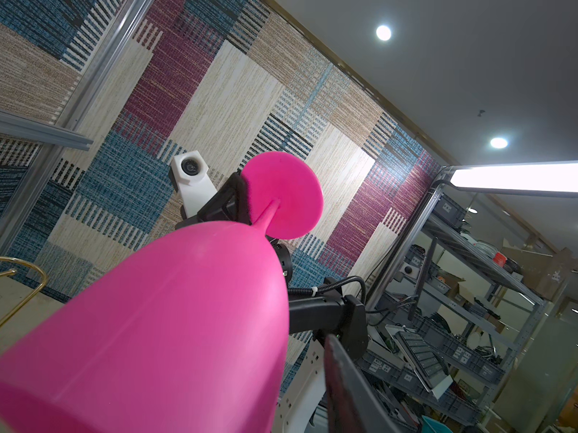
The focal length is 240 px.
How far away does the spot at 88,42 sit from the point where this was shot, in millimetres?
533 millimetres
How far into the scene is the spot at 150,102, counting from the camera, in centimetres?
63.9 centimetres
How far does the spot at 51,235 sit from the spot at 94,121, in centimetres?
31.4 centimetres
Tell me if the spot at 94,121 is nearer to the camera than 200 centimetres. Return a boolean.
true
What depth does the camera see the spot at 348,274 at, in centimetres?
85.2 centimetres
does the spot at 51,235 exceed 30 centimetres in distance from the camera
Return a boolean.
true
